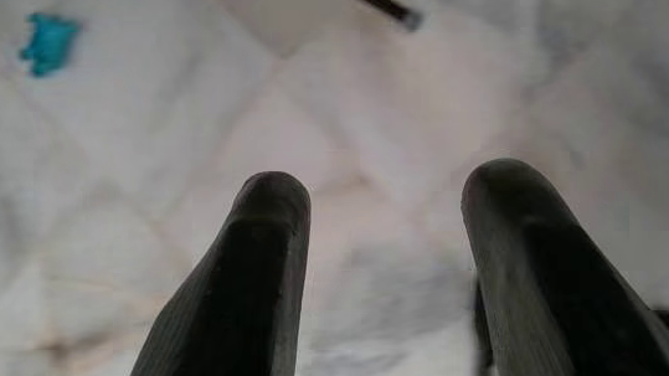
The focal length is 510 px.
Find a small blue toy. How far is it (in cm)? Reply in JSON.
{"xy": [49, 46], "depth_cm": 75.0}
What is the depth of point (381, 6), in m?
0.625
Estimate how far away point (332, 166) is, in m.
0.655
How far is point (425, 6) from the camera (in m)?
0.666
